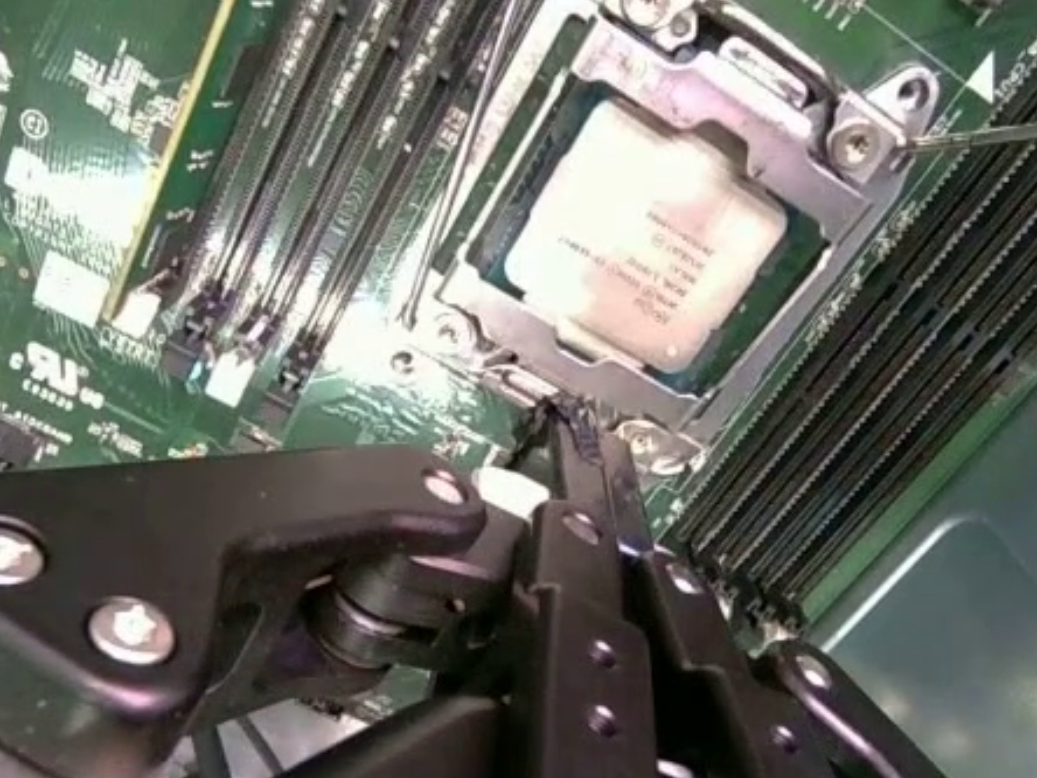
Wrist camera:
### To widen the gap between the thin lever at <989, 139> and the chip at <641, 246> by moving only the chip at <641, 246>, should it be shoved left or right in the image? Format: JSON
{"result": "left"}

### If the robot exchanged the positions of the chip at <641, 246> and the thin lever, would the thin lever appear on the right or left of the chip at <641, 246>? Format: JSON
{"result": "left"}

